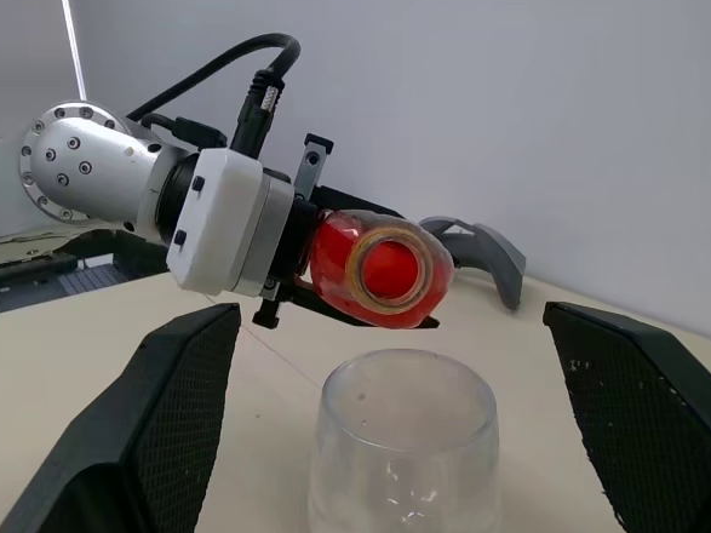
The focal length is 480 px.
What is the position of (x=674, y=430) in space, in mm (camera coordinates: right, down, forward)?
(43, 22, 64)

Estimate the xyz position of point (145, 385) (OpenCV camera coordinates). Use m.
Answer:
(-0.028, 0.016, 0.064)

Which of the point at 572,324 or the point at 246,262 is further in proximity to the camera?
the point at 246,262

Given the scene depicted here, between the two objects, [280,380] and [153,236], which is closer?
[153,236]

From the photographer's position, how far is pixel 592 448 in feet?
0.28

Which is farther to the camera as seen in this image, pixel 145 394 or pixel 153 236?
pixel 153 236

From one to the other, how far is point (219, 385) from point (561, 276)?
2.240 feet

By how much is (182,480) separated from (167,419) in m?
0.01

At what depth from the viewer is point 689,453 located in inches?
2.43

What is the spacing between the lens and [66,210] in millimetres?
226

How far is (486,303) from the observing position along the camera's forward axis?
0.61 m

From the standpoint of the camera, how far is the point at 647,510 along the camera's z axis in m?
0.07

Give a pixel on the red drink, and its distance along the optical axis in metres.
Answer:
(388,269), 0.168 metres

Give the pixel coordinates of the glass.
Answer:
(405, 460)

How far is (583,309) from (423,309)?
87 millimetres

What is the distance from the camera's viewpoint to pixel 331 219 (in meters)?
0.19

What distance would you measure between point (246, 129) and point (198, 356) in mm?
150

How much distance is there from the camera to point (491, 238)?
0.65 metres

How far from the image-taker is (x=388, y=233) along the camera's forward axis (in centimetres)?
16.7
